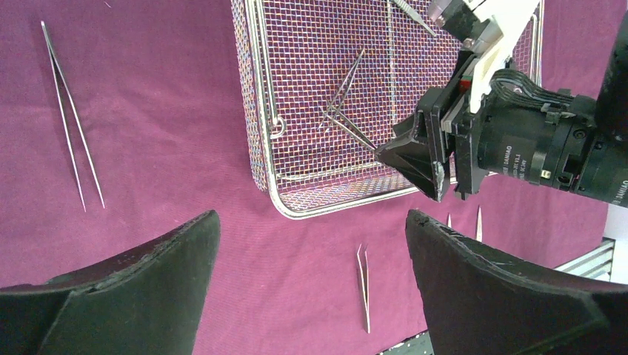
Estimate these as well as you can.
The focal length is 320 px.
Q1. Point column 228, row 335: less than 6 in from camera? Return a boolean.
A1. false

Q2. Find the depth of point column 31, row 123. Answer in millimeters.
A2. 217

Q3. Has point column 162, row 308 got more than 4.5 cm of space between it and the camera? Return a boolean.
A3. true

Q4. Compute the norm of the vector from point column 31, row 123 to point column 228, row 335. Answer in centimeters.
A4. 23.7

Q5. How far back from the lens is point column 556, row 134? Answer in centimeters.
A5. 18.5

